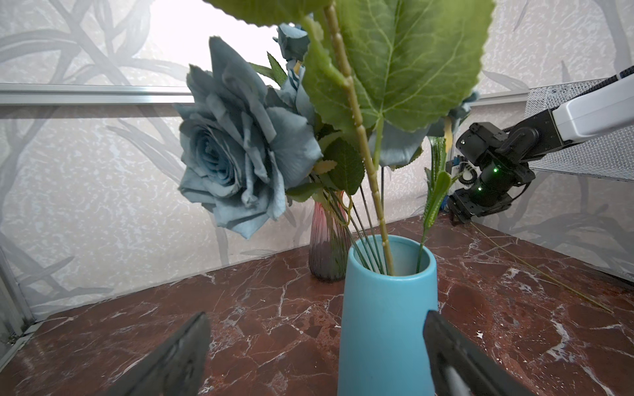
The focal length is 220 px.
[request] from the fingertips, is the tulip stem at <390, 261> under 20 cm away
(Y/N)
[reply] Y
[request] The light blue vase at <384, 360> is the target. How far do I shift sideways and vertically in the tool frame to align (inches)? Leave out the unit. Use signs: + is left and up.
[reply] [-2.0, -3.4]
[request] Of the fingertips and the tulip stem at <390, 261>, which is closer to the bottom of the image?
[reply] the fingertips
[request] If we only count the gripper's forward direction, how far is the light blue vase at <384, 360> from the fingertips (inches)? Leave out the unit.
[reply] 1.3
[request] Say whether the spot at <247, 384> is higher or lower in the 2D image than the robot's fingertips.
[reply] lower
